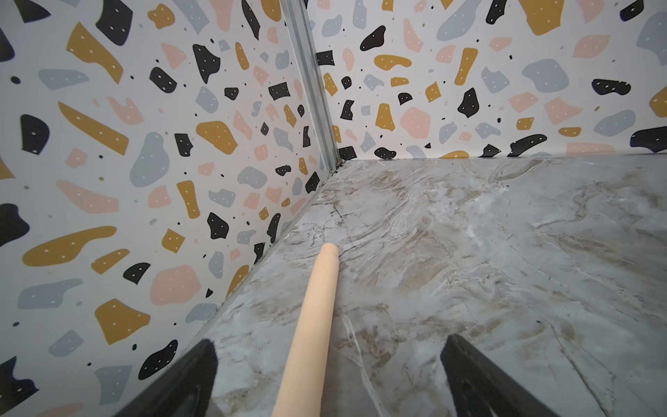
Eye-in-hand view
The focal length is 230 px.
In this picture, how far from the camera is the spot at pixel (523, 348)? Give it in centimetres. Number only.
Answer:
18.9
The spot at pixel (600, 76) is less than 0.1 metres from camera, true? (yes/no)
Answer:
No
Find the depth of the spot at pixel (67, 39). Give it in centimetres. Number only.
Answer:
21.7
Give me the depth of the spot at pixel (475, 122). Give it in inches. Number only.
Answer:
16.6
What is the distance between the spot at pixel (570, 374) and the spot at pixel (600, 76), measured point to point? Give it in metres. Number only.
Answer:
0.384
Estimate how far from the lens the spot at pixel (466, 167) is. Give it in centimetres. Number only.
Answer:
40.6
